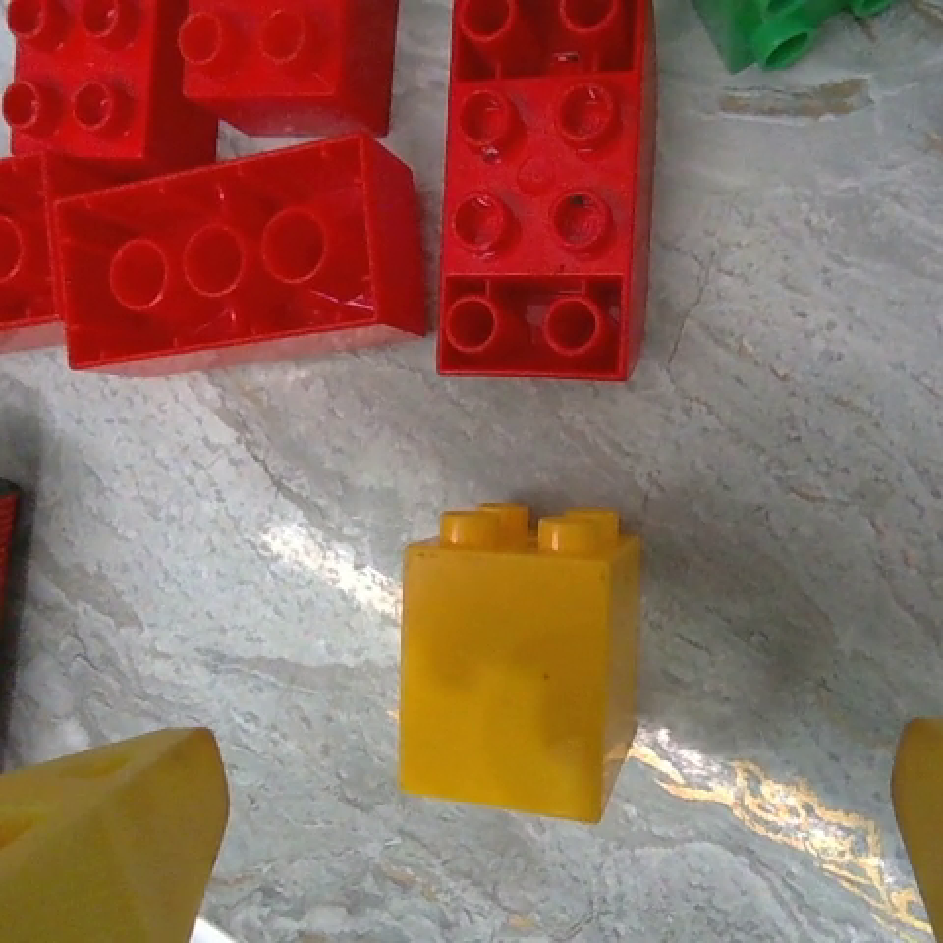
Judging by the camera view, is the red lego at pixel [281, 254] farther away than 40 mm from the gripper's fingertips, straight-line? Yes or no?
Yes.
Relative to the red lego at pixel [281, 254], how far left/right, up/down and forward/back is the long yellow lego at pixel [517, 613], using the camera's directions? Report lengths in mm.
41 mm to the right, then 58 mm down, then 21 mm back.
